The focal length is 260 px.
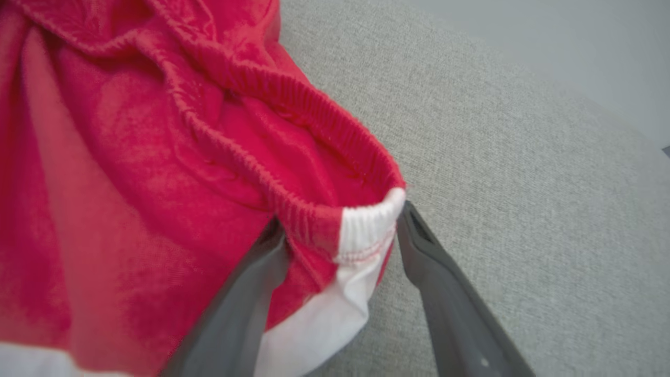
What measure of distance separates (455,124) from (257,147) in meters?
0.116

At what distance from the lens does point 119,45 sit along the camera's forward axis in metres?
0.094

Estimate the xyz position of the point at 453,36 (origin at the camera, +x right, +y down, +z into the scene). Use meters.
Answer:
(0.094, -0.119, 0.200)

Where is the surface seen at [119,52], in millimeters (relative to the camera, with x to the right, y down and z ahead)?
(-84, -53, 97)

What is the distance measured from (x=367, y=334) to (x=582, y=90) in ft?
0.978

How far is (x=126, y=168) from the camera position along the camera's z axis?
0.094 m

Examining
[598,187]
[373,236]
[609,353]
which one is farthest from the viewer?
[598,187]

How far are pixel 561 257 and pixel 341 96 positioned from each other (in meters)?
0.150

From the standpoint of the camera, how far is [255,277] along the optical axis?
0.071 metres

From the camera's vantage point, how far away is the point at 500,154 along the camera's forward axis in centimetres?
15.4

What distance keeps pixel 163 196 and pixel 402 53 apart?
0.526ft

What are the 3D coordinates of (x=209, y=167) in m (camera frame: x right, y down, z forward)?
(-0.047, -0.007, 0.097)

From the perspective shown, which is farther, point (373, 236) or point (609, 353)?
point (609, 353)

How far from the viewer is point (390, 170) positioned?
0.084 metres

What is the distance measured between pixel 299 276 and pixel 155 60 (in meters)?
0.093

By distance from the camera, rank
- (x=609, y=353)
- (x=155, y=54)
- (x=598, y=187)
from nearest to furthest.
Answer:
(x=155, y=54) → (x=609, y=353) → (x=598, y=187)

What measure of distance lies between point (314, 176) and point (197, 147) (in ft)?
0.149

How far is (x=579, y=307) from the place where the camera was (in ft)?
0.423

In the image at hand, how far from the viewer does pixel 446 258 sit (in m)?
0.074

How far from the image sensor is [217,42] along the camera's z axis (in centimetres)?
10.5

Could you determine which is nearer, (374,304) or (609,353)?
(374,304)

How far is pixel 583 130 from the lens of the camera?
197 millimetres

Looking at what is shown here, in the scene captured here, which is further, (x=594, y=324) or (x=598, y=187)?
(x=598, y=187)
